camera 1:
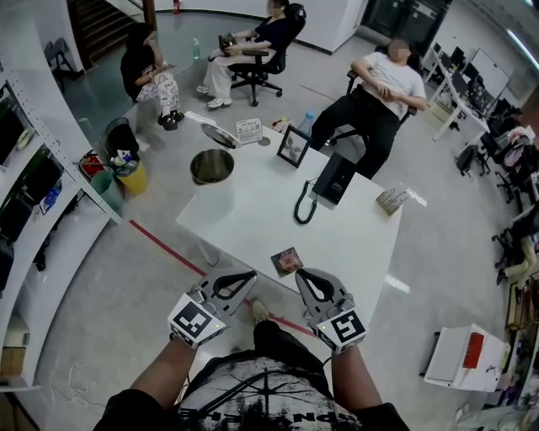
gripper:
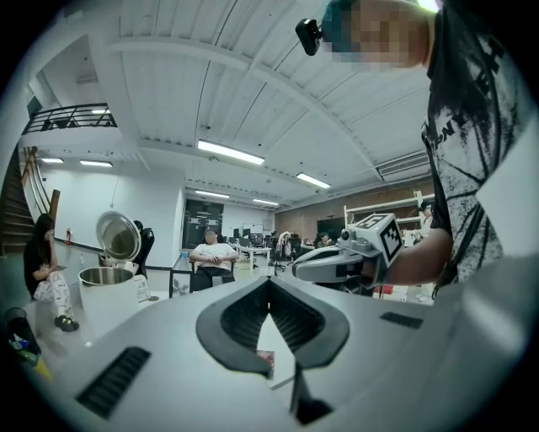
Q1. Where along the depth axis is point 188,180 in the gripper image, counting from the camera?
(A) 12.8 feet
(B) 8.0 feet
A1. A

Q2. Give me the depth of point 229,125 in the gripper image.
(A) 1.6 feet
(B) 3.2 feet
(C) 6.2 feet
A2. C

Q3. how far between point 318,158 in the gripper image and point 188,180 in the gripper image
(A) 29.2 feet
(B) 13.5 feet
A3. B

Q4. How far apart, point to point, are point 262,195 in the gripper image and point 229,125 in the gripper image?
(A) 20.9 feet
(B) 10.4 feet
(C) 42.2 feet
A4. B

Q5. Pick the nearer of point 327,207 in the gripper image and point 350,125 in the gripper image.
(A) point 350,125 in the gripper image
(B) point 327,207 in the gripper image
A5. A

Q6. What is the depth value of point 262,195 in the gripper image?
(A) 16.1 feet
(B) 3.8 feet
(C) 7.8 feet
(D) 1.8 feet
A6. A

